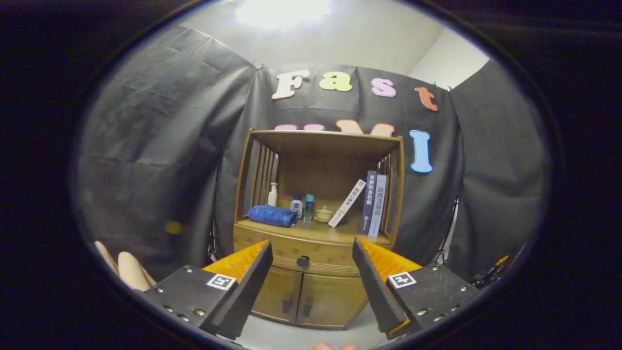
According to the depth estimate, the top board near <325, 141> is 0.57 m from the camera.
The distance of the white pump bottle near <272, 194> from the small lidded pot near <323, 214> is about 0.26 m.
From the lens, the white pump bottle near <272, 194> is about 0.75 m away.
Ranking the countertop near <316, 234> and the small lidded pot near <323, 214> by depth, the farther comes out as the small lidded pot.
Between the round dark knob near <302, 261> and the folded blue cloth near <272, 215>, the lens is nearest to the round dark knob.
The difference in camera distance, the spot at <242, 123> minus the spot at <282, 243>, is 0.46 m.
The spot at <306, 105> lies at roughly 0.93 m from the camera.
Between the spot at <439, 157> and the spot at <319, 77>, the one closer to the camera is the spot at <439, 157>.
